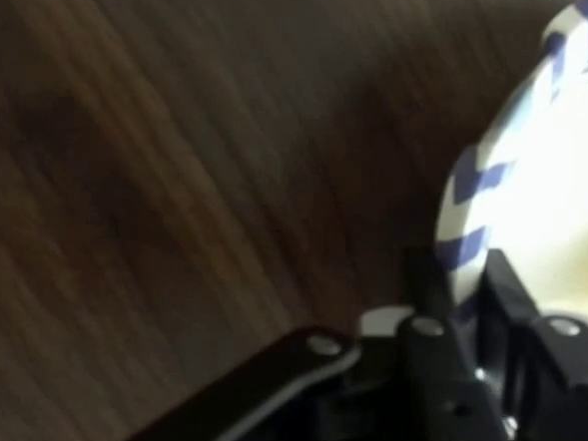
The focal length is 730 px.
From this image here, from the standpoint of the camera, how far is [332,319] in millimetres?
197

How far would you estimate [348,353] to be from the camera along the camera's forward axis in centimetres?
12.0

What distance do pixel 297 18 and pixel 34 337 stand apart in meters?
0.098

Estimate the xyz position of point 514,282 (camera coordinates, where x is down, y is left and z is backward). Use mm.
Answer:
(13, -45, -148)

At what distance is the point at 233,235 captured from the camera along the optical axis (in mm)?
183

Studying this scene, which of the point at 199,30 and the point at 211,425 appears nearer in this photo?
the point at 211,425

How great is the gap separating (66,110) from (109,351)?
5.8 centimetres

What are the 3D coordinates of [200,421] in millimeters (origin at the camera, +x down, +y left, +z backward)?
(28, 13, -101)

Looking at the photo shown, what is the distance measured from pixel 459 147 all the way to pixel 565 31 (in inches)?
2.15

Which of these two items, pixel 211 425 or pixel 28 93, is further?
pixel 28 93

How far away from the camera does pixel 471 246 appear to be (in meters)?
0.150

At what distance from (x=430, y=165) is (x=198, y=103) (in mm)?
66

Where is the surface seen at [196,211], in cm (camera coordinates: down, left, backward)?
(-0.2, 2.4, -17.9)

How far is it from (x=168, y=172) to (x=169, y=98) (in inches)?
0.68

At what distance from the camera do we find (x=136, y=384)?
0.182 meters

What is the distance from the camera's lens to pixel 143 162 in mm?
173

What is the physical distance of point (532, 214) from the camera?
20.0 cm

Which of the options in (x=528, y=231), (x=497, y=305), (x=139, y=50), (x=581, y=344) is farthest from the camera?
(x=528, y=231)

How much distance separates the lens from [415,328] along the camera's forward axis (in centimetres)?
12.7

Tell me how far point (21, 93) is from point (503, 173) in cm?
10.4

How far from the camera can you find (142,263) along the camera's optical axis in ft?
0.580

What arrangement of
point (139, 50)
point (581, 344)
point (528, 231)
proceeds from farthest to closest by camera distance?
point (528, 231)
point (139, 50)
point (581, 344)

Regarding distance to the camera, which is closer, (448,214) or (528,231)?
(448,214)
